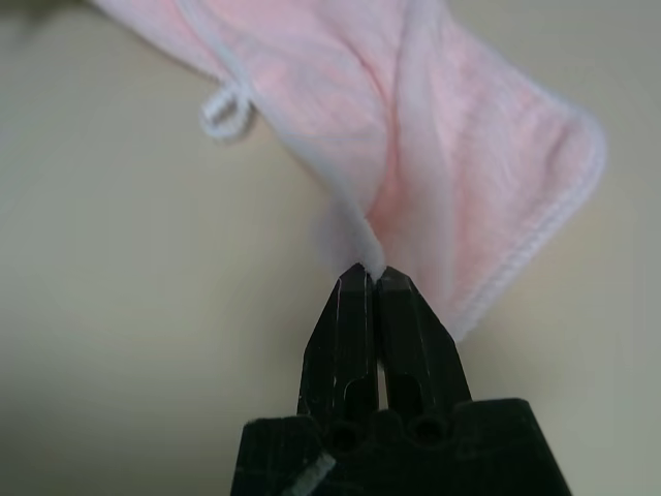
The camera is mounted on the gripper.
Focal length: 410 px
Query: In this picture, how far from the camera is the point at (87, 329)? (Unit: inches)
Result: approx. 7.5 inches
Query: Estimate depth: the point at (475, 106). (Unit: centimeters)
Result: approx. 19.1 centimeters
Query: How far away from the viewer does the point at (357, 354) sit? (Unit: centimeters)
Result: approx. 8.7 centimeters
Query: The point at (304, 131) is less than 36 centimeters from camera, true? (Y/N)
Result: Y
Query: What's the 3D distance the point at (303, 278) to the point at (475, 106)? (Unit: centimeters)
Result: approx. 11.4 centimeters
